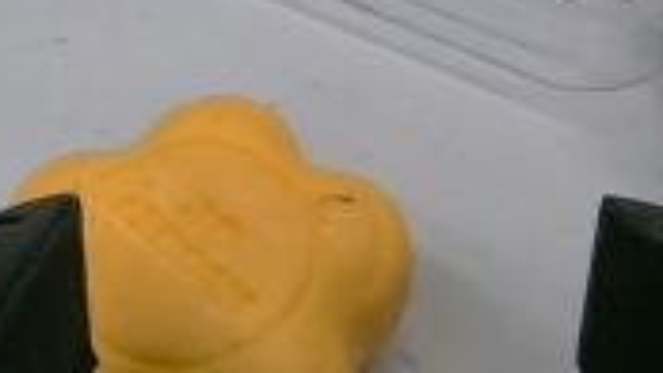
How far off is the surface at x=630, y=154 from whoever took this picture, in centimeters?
It's about 17.3 cm away.
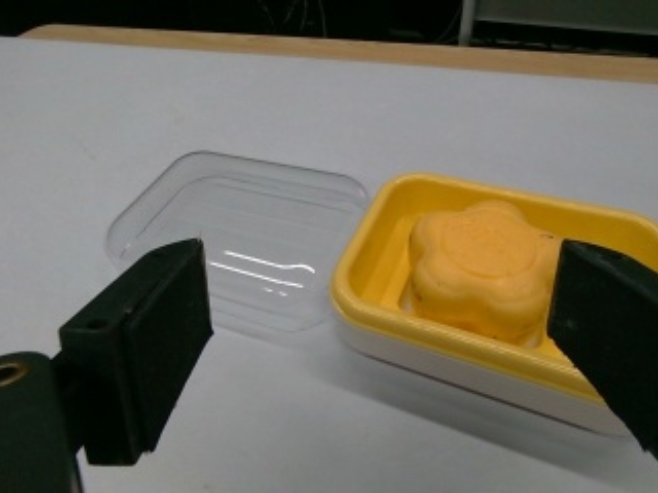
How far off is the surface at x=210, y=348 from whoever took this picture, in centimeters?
It's about 20.8 cm away.
